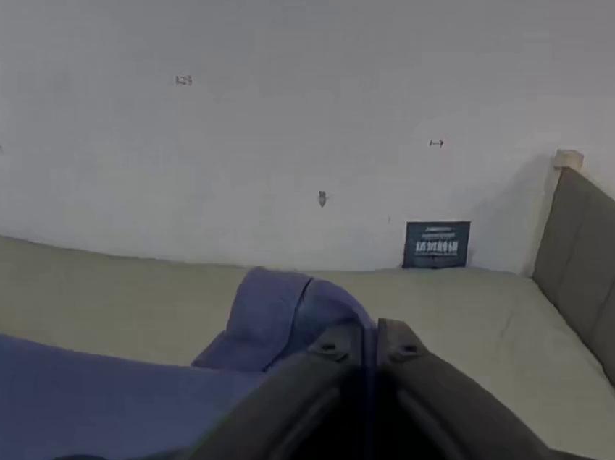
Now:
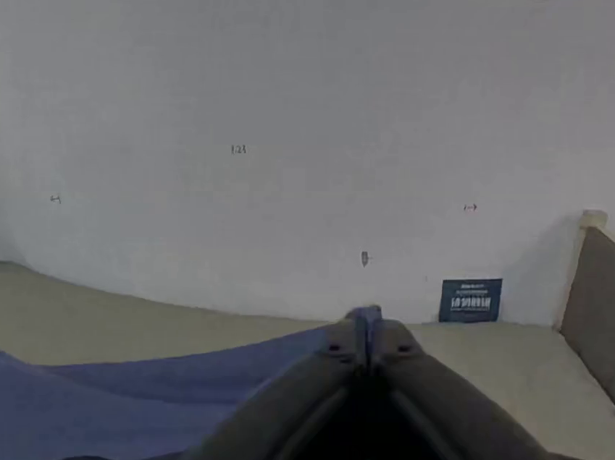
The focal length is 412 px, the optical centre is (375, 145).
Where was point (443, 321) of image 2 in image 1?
[408, 267]
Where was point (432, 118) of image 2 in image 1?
[396, 44]
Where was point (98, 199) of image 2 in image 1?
[39, 145]
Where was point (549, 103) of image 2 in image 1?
[523, 33]
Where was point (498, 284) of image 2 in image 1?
[465, 227]
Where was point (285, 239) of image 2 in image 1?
[236, 180]
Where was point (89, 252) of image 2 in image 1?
[33, 204]
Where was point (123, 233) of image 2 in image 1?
[66, 181]
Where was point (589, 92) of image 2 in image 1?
[566, 25]
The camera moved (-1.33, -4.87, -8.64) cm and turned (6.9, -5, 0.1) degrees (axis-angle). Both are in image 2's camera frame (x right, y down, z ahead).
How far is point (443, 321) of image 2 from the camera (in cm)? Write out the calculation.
In image 1: (408, 267)
Lens distortion: too large to triangulate
Depth by eye ≈ 110.8 cm
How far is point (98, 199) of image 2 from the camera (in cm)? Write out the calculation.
In image 1: (39, 145)
Lens distortion: too large to triangulate
Depth by eye ≈ 102.4 cm
